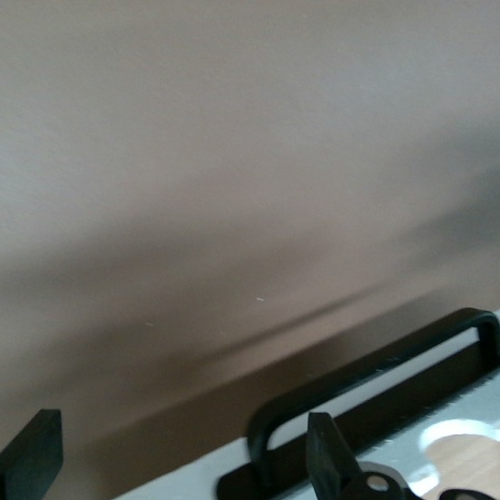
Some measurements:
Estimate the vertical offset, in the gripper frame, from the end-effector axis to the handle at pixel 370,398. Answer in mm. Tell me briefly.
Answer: The gripper should go 24 mm down.
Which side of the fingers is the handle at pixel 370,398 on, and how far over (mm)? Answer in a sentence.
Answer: With respect to the gripper tips, the lateral displacement of the handle at pixel 370,398 is 103 mm right.
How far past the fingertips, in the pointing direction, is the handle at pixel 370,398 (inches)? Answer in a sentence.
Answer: The handle at pixel 370,398 lies ahead of the gripper tips, along the gripper axis, by 3 in.
